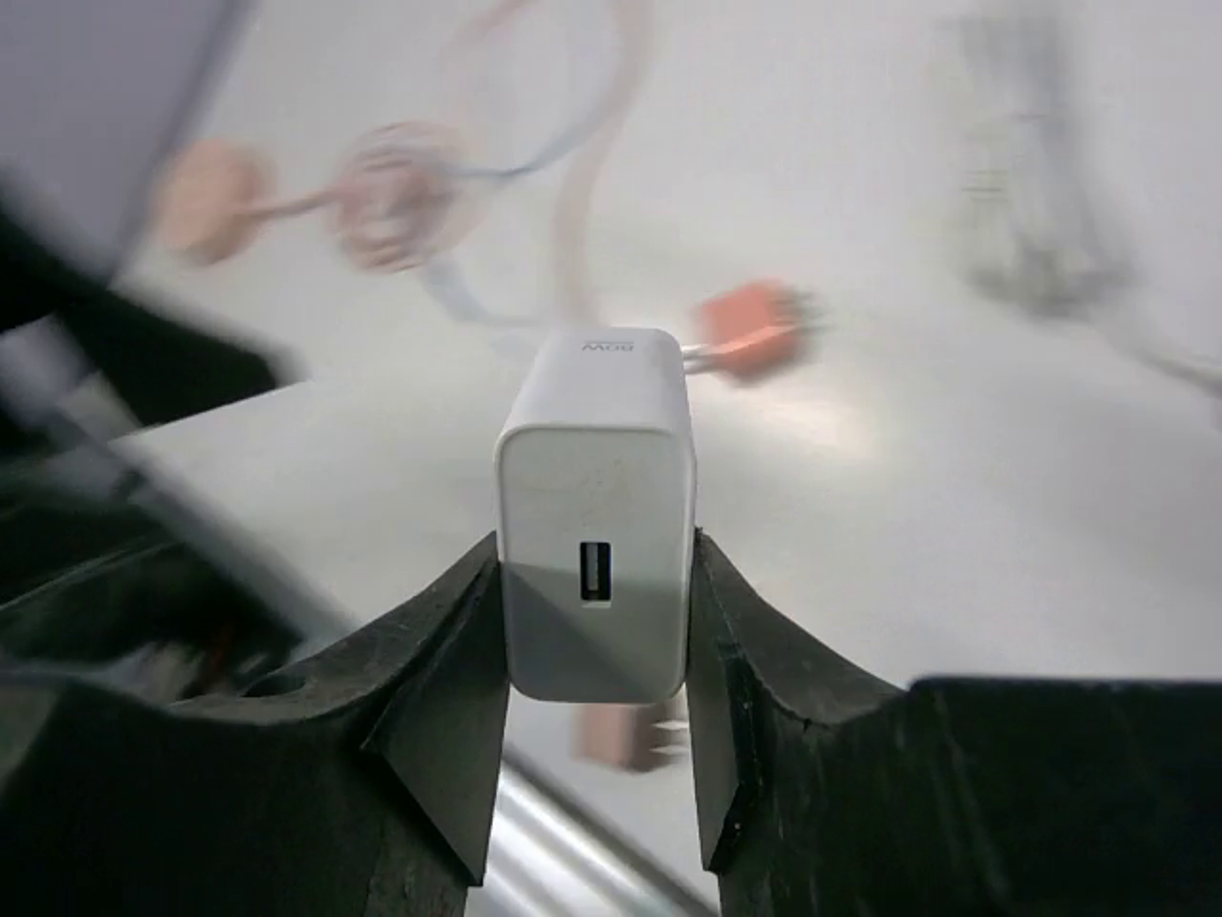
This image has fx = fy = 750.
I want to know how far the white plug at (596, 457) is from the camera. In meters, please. roughly 0.114 m
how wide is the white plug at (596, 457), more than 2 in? no
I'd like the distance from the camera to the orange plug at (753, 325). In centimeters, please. roughly 40.4 cm
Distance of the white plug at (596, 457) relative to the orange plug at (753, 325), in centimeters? roughly 30.8 cm
